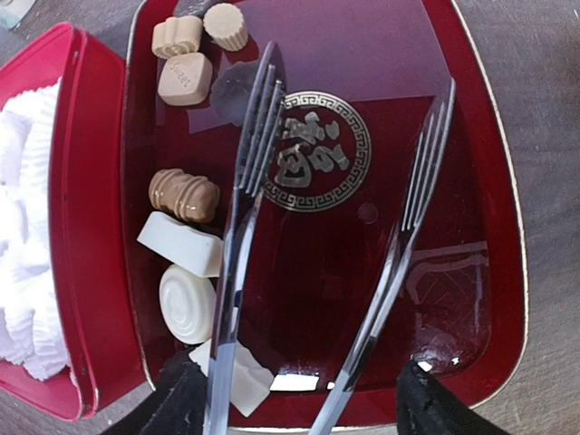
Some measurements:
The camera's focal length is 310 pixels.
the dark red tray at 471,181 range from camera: 4.7 in
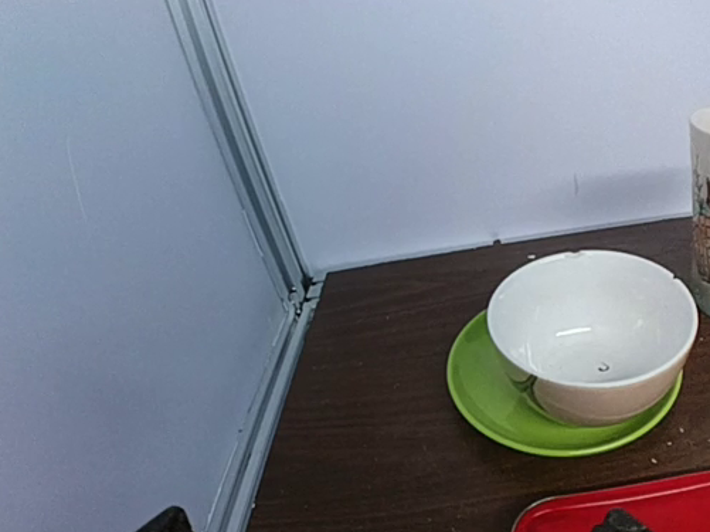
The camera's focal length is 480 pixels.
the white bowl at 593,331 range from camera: 10.8 in
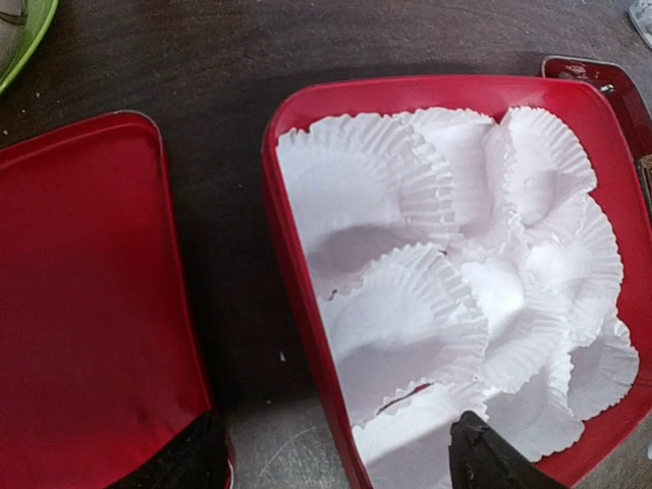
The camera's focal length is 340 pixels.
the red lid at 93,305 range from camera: 5.0 in
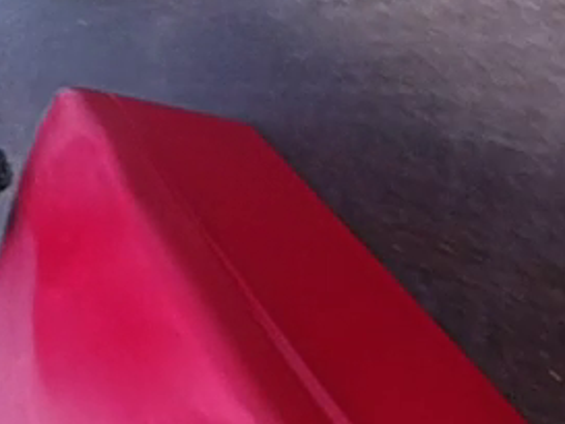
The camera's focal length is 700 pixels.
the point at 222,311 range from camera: 5.2 in
